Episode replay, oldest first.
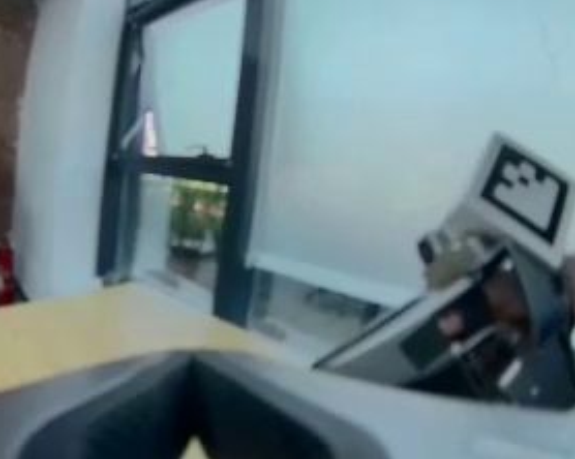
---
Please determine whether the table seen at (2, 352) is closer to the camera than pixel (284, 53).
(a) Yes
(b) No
(a) Yes
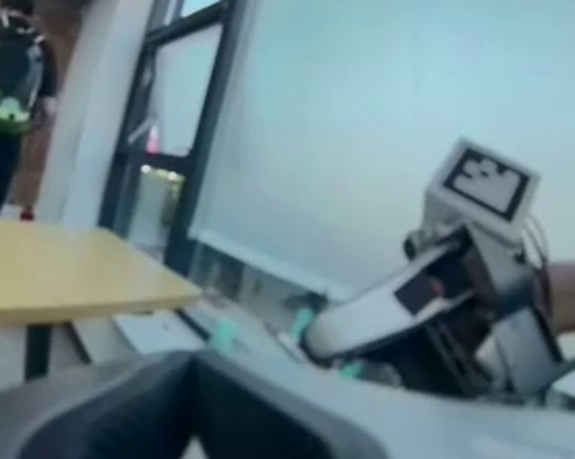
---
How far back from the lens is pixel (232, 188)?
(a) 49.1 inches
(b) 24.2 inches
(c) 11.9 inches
(a) 49.1 inches
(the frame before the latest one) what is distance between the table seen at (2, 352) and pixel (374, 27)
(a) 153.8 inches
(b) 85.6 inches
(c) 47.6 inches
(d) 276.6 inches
(c) 47.6 inches
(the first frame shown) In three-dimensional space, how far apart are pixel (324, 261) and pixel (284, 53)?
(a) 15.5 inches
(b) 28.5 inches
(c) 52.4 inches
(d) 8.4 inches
(b) 28.5 inches
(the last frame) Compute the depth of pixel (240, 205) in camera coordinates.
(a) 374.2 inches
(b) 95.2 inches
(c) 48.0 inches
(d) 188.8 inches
(c) 48.0 inches
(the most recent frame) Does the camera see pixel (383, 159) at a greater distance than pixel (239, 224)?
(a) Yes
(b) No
(b) No
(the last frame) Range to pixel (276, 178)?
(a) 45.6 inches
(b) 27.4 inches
(a) 45.6 inches
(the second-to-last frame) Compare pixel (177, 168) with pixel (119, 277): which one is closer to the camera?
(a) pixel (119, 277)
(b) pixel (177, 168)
(b) pixel (177, 168)
